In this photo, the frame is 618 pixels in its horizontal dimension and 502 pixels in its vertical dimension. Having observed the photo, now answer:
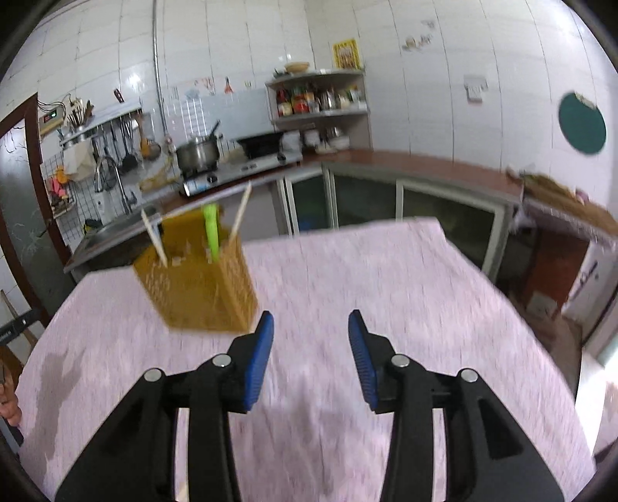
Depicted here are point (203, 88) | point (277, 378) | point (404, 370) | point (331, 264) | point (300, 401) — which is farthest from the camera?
point (203, 88)

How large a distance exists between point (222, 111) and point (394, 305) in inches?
66.26

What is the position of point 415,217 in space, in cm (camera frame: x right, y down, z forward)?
(50.7, -17.7, 105.3)

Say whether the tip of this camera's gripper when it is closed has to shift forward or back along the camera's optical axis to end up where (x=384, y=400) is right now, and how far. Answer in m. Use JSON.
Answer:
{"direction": "back", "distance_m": 0.068}

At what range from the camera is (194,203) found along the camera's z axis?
3.177ft

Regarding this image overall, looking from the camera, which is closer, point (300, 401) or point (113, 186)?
point (300, 401)

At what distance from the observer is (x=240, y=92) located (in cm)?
138.9

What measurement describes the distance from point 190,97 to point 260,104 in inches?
21.68

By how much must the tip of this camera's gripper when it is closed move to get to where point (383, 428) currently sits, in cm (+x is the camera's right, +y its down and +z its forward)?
(7.3, 14.0, 5.5)

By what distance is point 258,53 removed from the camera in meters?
1.315

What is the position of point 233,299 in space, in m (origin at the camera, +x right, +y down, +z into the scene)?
(-0.095, 0.056, 0.284)

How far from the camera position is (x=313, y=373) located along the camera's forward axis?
0.256 m

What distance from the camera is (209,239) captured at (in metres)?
0.302

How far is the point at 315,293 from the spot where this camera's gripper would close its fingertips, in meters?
0.250

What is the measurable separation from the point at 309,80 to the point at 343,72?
297 millimetres

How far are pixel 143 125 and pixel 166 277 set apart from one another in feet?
4.576

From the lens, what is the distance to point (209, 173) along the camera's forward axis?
107.0 centimetres

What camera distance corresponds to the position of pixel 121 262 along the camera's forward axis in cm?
88.0

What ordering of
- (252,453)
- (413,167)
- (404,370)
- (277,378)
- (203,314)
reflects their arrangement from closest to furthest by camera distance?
(404,370) < (252,453) < (277,378) < (203,314) < (413,167)

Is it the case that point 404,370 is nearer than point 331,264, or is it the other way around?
point 404,370

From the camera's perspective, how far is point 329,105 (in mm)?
1459

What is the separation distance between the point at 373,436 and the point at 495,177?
1.224 m

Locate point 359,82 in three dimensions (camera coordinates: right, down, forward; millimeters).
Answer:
(376, -1295, 1420)

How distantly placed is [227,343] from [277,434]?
0.155 m

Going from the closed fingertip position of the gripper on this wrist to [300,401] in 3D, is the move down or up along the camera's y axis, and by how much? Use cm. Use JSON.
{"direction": "down", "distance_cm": 12.5}

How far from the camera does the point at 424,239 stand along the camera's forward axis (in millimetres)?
467

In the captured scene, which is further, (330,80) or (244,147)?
(330,80)
